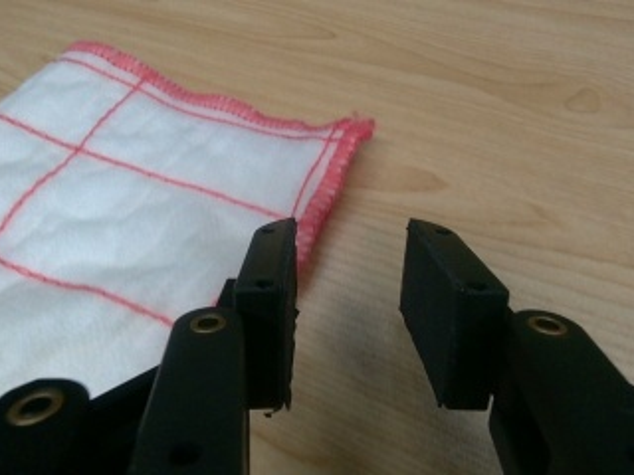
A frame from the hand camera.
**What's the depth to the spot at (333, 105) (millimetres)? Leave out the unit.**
170

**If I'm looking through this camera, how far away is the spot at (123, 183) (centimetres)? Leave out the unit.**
14.3

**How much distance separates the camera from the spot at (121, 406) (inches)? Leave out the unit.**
2.5

